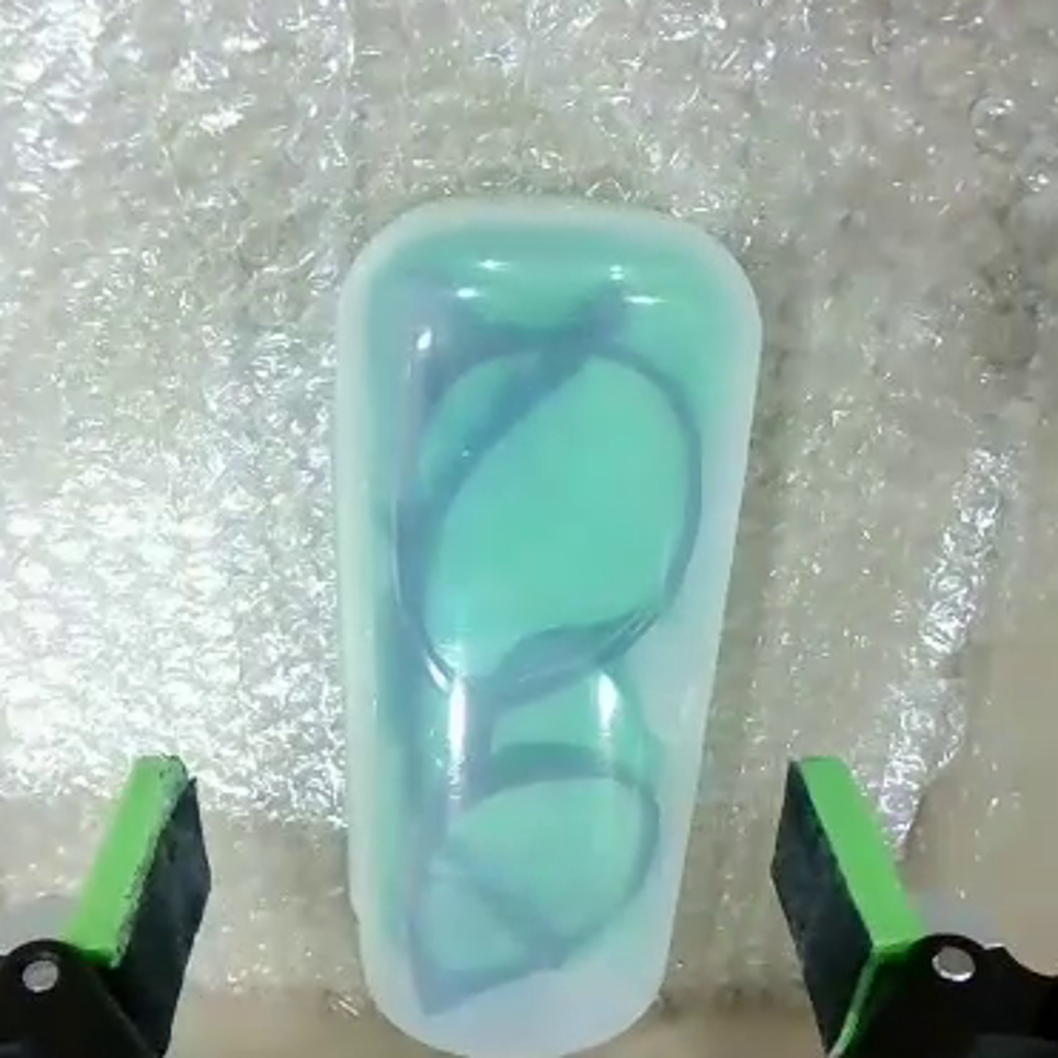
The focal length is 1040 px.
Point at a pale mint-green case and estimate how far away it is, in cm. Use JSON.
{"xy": [548, 357], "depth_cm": 14.4}
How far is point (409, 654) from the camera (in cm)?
15.7
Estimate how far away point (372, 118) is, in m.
0.147
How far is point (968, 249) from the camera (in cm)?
15.3
